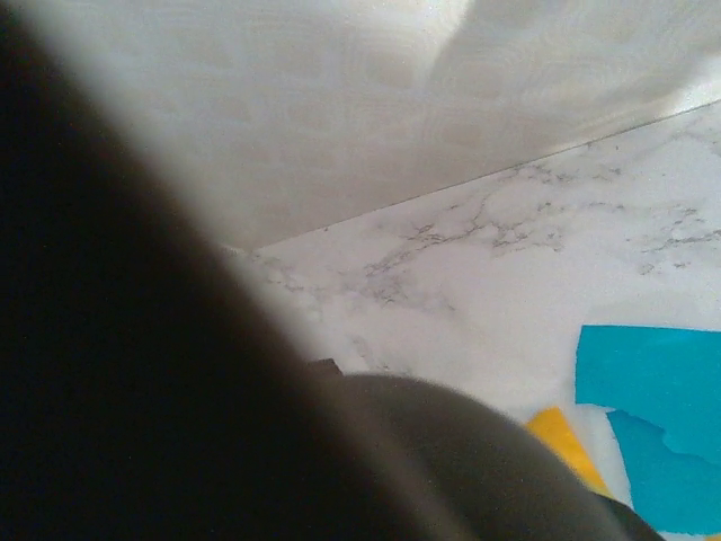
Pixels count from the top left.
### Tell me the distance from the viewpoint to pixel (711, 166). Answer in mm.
220 mm.

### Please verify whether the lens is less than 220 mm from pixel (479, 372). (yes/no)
No.

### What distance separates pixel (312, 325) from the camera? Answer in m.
0.398 m.

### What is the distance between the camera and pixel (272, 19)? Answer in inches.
7.9 in.

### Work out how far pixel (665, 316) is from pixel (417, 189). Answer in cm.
18.9 cm.

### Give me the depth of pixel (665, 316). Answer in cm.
21.5 cm.

